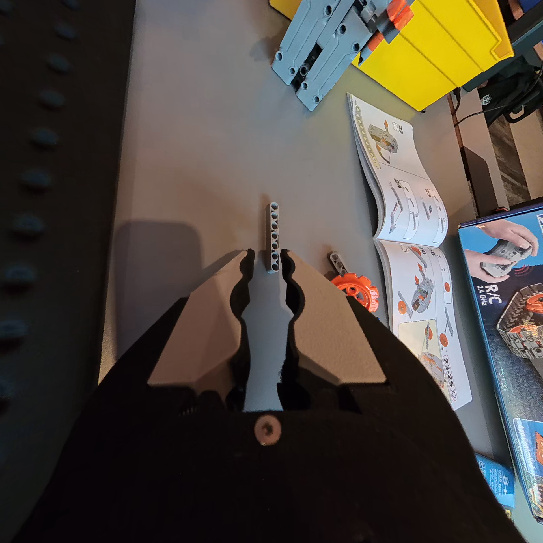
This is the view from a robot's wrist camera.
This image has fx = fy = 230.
Depth estimate for the spot at (149, 156), please.
Answer: Approx. 14.6 cm
Based on this photo, what's the distance between the spot at (126, 95) and the table seen at (205, 132)?
Answer: Approx. 5.1 cm
How far off is the table seen at (205, 132) from whoever took this picture?
Answer: Approx. 16.9 cm
